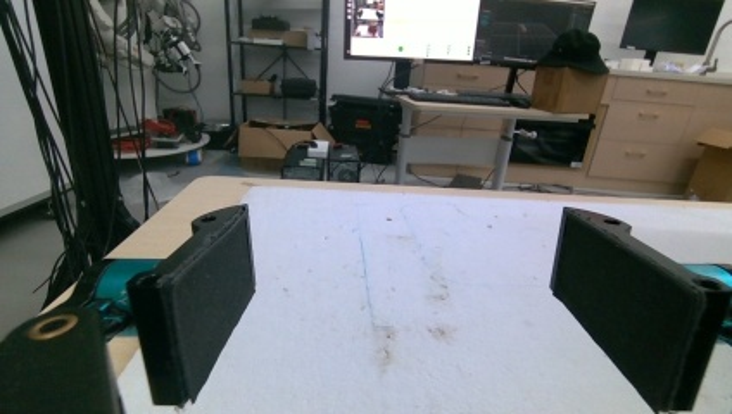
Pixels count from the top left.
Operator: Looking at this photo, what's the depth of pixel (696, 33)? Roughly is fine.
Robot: 2.8 m
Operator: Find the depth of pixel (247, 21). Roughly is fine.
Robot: 3.1 m
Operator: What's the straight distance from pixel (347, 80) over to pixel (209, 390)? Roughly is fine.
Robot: 3.2 m
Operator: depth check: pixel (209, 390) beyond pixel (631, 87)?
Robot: No
